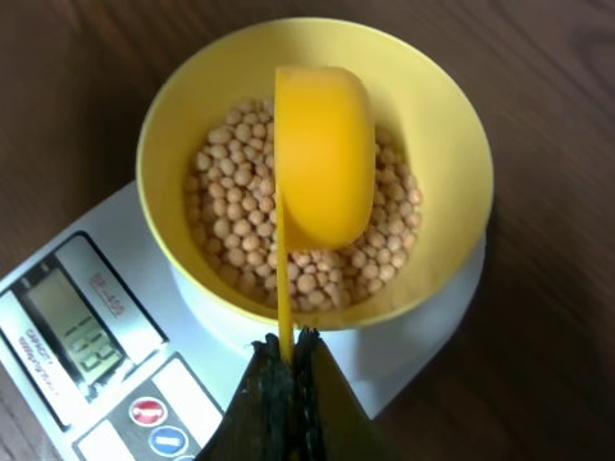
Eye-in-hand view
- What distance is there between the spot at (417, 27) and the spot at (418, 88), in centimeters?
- 14.6 cm
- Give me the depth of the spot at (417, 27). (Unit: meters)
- 0.276 m
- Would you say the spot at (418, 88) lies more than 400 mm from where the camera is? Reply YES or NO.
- NO
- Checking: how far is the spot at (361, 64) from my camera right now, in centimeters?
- 16.2 cm
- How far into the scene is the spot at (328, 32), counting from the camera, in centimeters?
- 15.9 cm
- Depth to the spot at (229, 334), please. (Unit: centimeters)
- 17.3 cm
